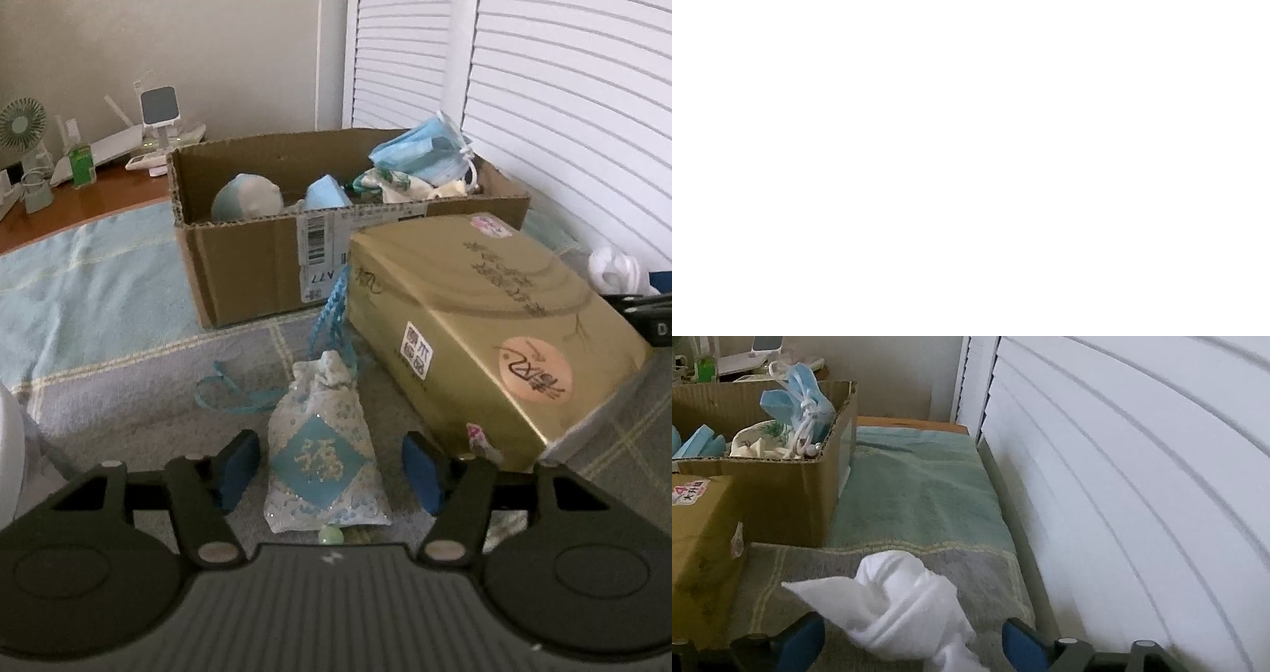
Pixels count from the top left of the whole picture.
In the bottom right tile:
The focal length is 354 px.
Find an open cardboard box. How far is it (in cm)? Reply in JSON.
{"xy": [782, 497], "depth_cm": 18.9}
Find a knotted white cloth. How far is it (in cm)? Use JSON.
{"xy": [911, 606], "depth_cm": 13.5}
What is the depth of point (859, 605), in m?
0.138
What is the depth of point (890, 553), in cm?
15.2
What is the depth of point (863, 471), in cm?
28.7
